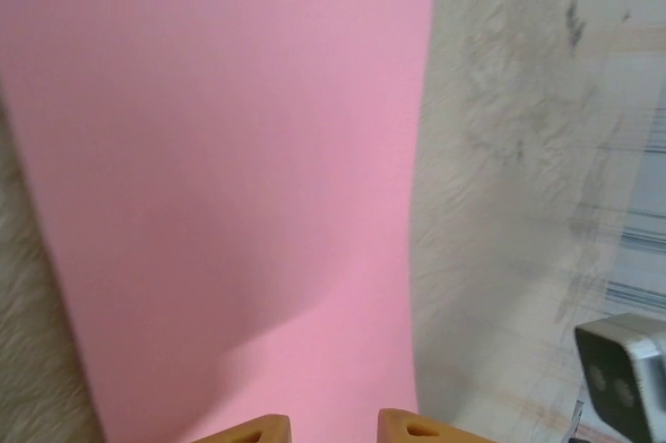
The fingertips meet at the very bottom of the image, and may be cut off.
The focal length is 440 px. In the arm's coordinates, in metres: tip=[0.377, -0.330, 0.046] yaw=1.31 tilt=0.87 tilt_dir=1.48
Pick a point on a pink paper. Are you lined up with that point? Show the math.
Pink paper: at (216, 149)
Going straight down, the gripper lands at: (249, 382)
Gap right in the image ≈ -0.006 m
Gap up in the image ≈ 0.056 m
Image right, in the arm's axes = (cos(yaw), sin(yaw)) = (cos(1.31), sin(1.31)) = (0.258, 0.966)
Image up, in the arm's axes = (-sin(yaw), cos(yaw)) = (-0.966, 0.258)
Move = gap right × image right + gap up × image up = -0.006 × (0.258, 0.966) + 0.056 × (-0.966, 0.258) = (-0.056, 0.009) m
Target = tip + move = (0.377, -0.330) + (-0.056, 0.009) = (0.321, -0.321) m
Length of the move = √((-0.056)² + 0.009²) = 0.057 m
Lined up (within 0.02 m)? 0.057 ≥ 0.02, so no
